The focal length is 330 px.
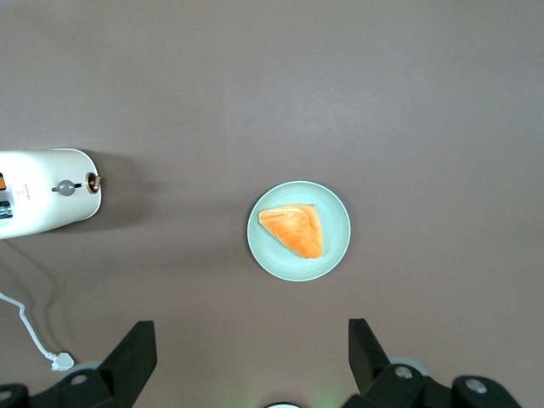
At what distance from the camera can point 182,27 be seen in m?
0.593

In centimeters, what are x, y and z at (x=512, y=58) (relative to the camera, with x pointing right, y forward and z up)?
(44.7, 61.4, 27.8)

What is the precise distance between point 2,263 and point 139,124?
399 mm

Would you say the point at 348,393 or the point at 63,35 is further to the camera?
the point at 348,393

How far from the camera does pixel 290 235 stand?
618mm

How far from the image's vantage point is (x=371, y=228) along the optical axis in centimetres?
65.8

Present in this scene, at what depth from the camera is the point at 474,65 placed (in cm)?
61.4

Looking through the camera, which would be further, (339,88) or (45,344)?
(45,344)

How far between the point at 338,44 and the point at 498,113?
33.9 cm

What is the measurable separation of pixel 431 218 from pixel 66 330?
2.584 feet

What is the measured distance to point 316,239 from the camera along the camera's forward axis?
0.633m

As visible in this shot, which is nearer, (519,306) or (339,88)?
(339,88)

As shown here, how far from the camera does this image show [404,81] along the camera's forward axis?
2.020 ft

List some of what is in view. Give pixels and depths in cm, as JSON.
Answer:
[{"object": "grey button", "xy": [65, 189], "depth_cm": 49.1}, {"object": "toaster", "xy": [47, 197], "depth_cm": 48.1}, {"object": "small brown knob", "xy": [93, 181], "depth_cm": 59.3}]

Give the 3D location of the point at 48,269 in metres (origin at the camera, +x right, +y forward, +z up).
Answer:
(-0.460, 0.658, -0.132)

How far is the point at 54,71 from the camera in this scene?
59.9 cm

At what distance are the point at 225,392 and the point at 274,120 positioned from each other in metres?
0.586

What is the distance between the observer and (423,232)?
0.663 meters
